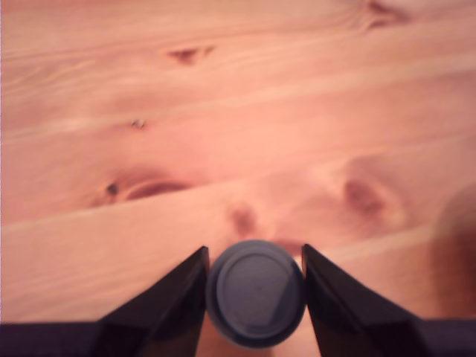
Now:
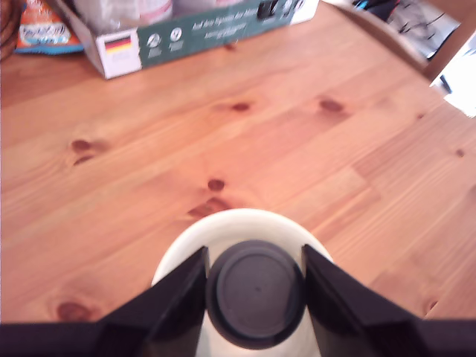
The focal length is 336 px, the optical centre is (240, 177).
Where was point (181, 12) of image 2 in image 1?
out of view
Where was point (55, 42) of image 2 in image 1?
out of view
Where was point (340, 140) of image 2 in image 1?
out of view
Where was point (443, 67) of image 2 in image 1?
out of view
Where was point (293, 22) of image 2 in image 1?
out of view
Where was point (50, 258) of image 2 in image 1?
[341, 124]
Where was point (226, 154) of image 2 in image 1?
out of view
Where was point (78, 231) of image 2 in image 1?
[372, 106]
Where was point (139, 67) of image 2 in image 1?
out of view
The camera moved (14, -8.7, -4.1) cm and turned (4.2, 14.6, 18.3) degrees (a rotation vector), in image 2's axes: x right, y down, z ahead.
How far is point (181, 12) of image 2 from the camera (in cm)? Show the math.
In image 1: out of view, so can't triangulate
Depth by eye ≈ 38.4 cm
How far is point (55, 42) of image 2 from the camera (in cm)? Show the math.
In image 1: out of view, so can't triangulate
Depth by eye ≈ 35.7 cm
